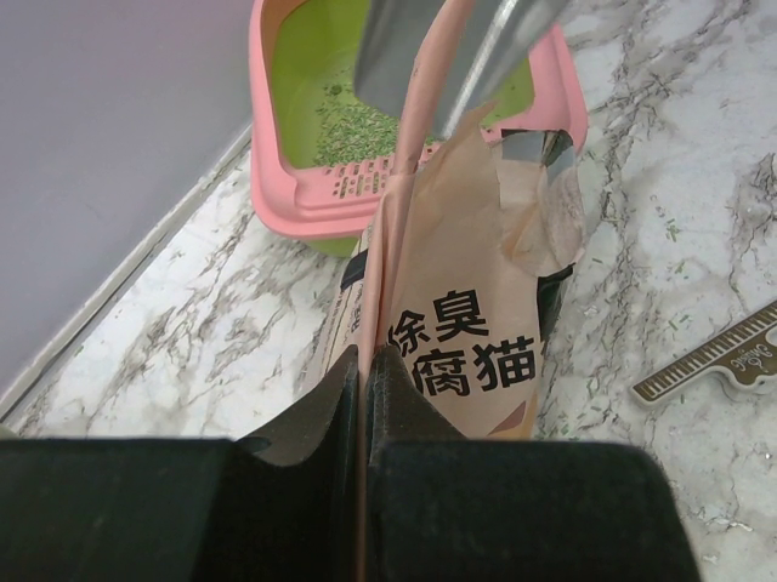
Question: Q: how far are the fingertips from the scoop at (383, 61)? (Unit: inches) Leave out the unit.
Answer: 5.4

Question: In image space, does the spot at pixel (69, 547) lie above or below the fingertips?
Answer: below

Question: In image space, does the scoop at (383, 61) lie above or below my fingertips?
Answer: above

